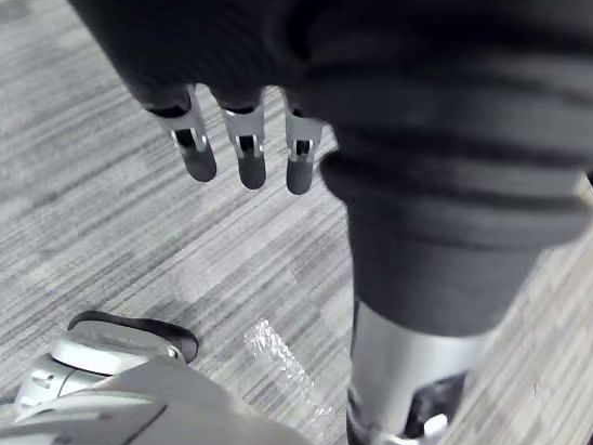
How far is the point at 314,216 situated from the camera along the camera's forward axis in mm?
680

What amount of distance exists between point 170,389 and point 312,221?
0.52 metres

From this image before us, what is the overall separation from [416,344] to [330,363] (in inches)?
25.03

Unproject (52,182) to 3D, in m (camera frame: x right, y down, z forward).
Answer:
(-0.377, -0.061, 0.508)

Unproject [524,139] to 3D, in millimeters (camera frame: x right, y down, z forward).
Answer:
(29, -11, 44)

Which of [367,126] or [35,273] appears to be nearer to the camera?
[367,126]

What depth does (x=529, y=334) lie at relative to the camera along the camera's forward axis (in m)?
0.90

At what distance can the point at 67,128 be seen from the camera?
1.732ft

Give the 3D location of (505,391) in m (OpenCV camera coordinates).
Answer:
(0.542, 0.438, 0.832)

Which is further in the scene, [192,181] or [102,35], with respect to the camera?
[192,181]

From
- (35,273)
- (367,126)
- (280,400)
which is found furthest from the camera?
(280,400)

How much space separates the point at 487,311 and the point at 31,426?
0.16 m

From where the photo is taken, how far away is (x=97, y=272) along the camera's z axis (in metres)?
0.51

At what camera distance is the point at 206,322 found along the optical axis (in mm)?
560

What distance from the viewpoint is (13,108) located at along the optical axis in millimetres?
504

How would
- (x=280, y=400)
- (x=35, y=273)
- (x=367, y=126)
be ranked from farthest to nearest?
(x=280, y=400) → (x=35, y=273) → (x=367, y=126)

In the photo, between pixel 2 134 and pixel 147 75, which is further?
pixel 2 134

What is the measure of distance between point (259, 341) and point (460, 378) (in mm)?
569

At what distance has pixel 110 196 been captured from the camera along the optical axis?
536 millimetres

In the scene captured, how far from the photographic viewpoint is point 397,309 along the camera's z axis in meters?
0.06

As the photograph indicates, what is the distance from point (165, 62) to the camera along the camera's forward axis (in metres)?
0.07

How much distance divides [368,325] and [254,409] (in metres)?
0.60

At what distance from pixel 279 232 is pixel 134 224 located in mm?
256
